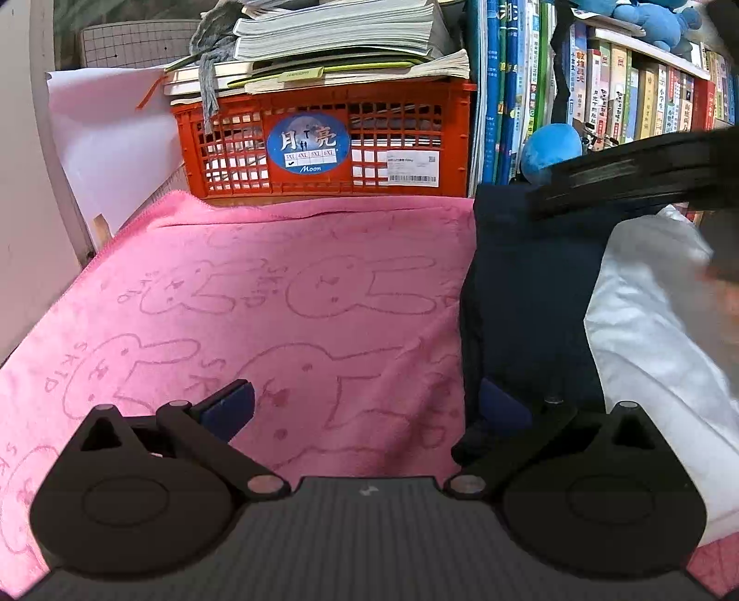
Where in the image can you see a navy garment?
(531, 300)

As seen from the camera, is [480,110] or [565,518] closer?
[565,518]

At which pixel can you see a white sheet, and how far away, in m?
(106, 138), 0.268 m

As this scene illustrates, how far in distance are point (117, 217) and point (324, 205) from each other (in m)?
0.24

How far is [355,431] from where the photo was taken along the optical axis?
0.463ft

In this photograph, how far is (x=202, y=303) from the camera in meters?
0.22

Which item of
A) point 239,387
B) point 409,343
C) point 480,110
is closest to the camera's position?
point 239,387

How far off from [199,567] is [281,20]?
1.248 ft

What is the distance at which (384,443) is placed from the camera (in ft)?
0.44

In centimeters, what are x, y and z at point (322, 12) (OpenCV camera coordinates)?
(-4.3, -26.5, 23.4)

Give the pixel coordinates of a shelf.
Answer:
(654, 52)

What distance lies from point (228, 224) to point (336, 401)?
247mm

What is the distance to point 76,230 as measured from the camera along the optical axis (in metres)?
0.26

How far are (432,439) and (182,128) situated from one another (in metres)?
0.46

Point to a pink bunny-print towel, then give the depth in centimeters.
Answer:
[277, 300], 22.1 centimeters

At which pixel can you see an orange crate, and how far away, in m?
(324, 138), 0.358 m

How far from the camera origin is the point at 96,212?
0.913 feet

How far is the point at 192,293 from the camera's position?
0.23 metres

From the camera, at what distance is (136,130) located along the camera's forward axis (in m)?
0.31

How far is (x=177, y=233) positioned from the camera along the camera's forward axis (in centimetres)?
31.9

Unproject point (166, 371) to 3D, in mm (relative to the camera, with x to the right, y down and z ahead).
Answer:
(-115, 40, 171)

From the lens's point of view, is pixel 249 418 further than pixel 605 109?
No
